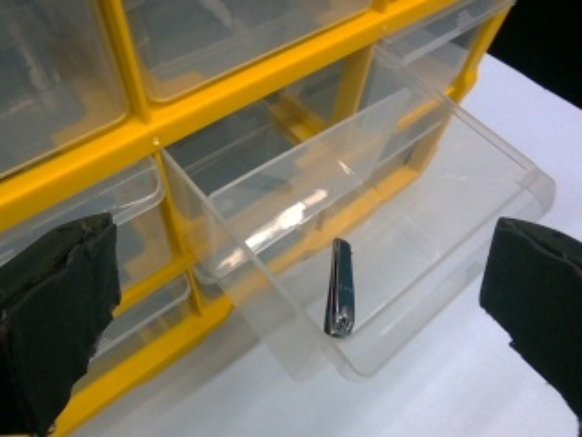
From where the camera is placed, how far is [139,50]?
119 mm

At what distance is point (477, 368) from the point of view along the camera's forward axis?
317 mm

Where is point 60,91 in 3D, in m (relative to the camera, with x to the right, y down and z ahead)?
(-0.069, -0.038, 0.113)

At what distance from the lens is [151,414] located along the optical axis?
273 millimetres

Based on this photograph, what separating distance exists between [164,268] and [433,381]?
0.225 meters

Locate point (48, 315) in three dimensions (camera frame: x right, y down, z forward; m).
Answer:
(-0.041, 0.016, 0.064)

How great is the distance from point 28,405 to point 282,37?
0.479 feet

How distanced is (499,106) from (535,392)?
326mm

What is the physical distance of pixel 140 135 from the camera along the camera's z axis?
13.4cm

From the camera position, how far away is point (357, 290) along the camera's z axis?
1.121 feet

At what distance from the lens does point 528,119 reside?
1.577 feet

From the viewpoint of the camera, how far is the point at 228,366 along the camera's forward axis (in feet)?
0.973

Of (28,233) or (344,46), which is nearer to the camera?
(28,233)

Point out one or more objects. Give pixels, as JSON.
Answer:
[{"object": "slim dark nail clipper", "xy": [339, 290]}, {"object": "clear pulled-out drawer", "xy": [461, 226]}]

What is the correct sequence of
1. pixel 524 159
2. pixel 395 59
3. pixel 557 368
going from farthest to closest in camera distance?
1. pixel 395 59
2. pixel 524 159
3. pixel 557 368

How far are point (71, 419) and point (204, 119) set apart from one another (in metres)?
0.223

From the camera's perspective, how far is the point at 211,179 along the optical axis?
0.204 meters

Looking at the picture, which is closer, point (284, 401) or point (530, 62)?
point (284, 401)
